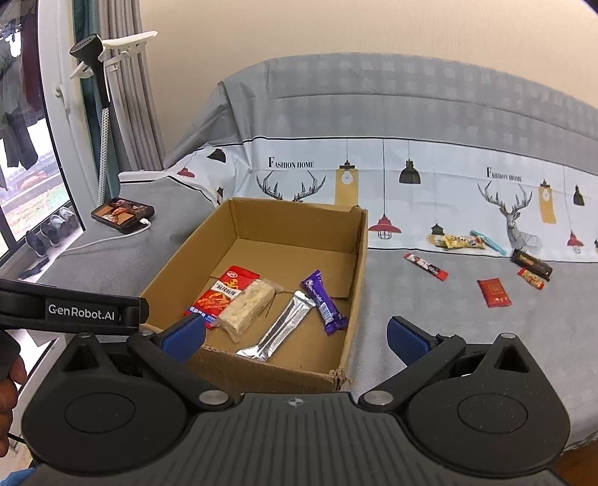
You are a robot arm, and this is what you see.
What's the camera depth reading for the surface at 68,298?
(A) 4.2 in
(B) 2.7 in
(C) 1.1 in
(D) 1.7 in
(A)

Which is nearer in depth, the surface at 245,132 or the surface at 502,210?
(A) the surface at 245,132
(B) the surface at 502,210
(B)

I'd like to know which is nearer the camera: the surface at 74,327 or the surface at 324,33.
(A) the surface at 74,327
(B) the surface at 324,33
(A)

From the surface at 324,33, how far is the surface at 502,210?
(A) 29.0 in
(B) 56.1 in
(A)

